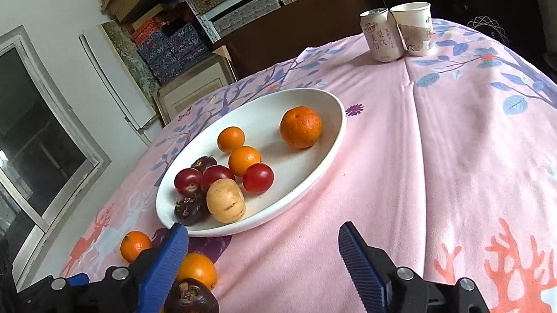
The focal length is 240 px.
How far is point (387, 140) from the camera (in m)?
0.215
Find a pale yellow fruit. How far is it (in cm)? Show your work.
Position in the image: (224, 201)
Endpoints: (208, 209), (242, 193)
Size in pixels = sqrt((242 - 208)^2 + (209 - 193)^2) = 38 px
Actual size ≈ 3.4 cm
Distance = focal length * actual size / size in pixels = 240 * 3.4 / 38 = 21.5 cm
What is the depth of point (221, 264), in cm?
20.5
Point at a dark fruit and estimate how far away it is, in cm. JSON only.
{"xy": [189, 209], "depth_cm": 23.6}
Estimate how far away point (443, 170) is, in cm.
15.2
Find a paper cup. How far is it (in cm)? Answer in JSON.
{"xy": [415, 27], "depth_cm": 27.2}
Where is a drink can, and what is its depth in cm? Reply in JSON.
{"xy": [381, 34], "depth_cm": 31.6}
